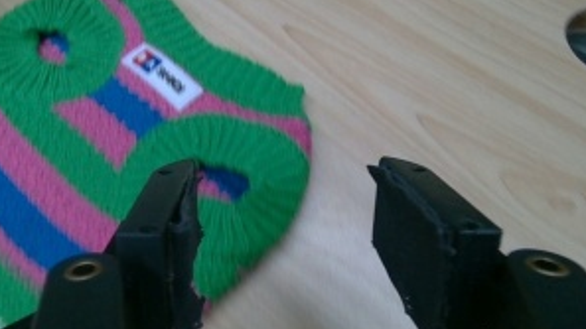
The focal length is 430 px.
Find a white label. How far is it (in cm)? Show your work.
Location: (146, 62)
Opposite edges: (152, 86), (173, 62)
Apparent size = sqrt((173 - 152)^2 + (86 - 62)^2) = 32 px
Real size: about 1.4 cm
Distance = focal length * real size / apparent size = 430 * 1.4 / 32 = 18.8 cm
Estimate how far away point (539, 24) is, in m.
0.206
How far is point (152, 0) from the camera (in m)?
0.211
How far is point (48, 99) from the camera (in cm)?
18.1
